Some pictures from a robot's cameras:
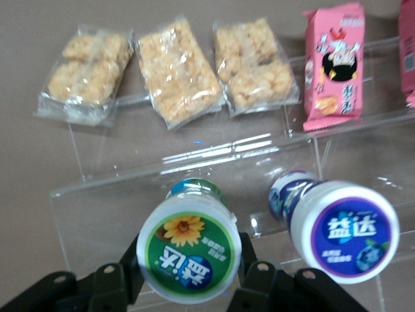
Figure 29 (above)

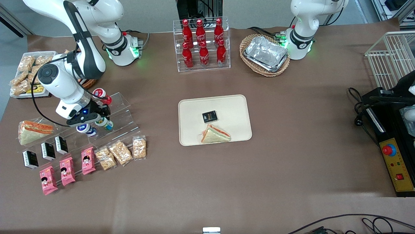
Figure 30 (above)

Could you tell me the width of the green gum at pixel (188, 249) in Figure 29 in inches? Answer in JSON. {"result_in": 2.1}
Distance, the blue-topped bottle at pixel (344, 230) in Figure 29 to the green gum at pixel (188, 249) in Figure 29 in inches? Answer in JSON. {"result_in": 3.3}
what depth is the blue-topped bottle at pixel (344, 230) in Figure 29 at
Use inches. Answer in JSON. {"result_in": 5.2}
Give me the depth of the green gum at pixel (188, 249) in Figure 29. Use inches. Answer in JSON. {"result_in": 5.0}
